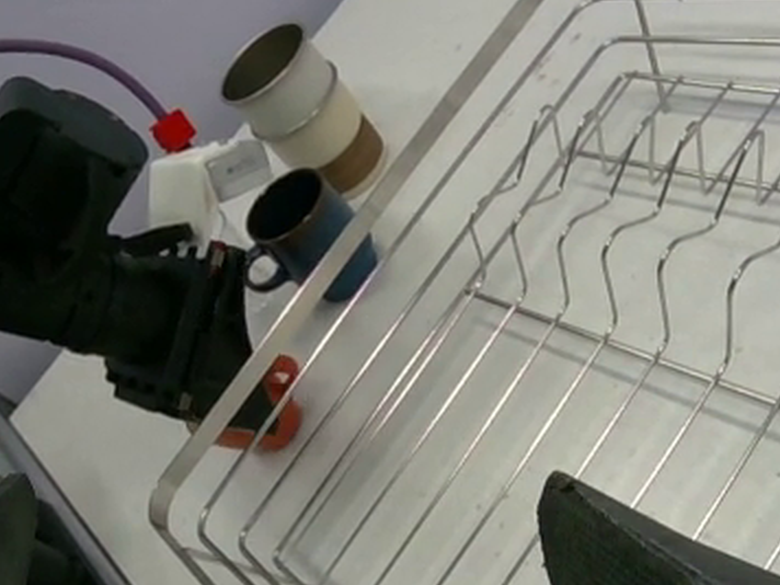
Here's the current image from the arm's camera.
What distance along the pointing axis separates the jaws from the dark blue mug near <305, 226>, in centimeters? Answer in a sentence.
The fingertips would draw even with the dark blue mug near <305, 226> after a forward move of 33.5 cm.
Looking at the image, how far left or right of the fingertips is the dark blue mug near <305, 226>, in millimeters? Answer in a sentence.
Measured sideways from the fingers, the position of the dark blue mug near <305, 226> is 11 mm to the right.
